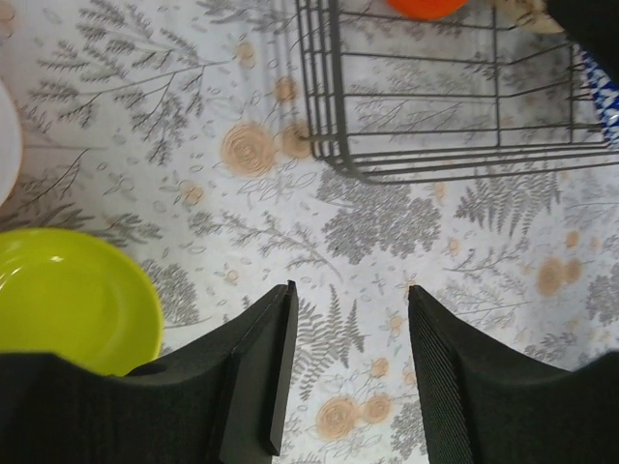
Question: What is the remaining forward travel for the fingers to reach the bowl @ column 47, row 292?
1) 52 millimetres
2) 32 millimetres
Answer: 1

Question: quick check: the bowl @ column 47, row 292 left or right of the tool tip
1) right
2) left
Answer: 2

